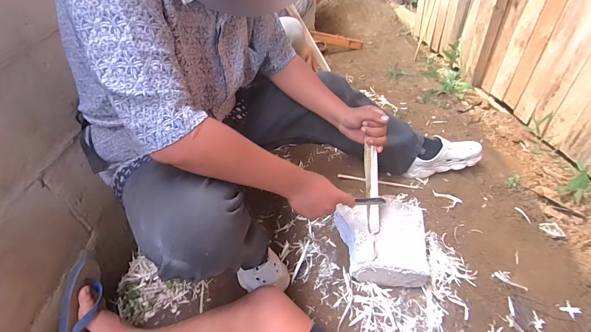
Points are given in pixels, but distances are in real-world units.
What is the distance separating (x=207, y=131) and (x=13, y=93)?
17.30 inches

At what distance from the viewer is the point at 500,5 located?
52.25 inches

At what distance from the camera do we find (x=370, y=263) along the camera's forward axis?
639mm

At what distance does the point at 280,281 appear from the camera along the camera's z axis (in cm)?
72.6

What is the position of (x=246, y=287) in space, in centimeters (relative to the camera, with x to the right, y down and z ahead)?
(-12.6, 31.3, 77.3)

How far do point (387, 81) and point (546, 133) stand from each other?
2.591 ft

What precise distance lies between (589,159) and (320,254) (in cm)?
104.9

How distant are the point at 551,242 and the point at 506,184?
0.214m

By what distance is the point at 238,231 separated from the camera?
0.472 metres

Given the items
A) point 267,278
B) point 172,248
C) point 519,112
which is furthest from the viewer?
point 519,112

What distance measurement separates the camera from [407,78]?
5.664ft

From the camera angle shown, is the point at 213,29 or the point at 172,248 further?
the point at 213,29

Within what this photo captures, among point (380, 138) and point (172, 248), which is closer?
point (172, 248)

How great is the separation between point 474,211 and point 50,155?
3.740 feet

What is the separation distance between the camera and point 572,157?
44.56 inches

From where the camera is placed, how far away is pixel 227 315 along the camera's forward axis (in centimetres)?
57.4

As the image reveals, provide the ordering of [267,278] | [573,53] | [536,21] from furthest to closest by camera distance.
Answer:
1. [536,21]
2. [573,53]
3. [267,278]

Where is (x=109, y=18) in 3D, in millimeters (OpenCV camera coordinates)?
(-239, -190, 386)

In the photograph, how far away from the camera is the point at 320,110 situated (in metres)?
0.759

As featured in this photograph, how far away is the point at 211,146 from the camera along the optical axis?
46.7cm

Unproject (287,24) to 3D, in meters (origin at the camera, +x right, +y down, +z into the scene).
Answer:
(-0.025, -0.433, 0.916)

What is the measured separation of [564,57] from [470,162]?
0.568 meters

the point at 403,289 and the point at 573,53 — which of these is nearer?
the point at 403,289
